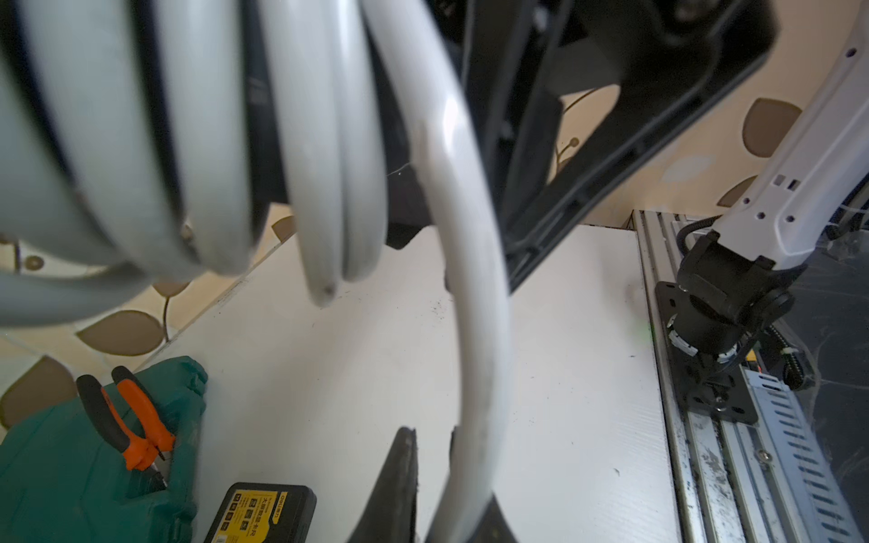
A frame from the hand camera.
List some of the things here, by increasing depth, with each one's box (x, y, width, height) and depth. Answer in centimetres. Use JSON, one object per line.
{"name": "black yellow box", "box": [205, 482, 111, 61], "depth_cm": 29.0}
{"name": "orange black pliers", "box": [76, 366, 100, 122], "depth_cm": 30.6}

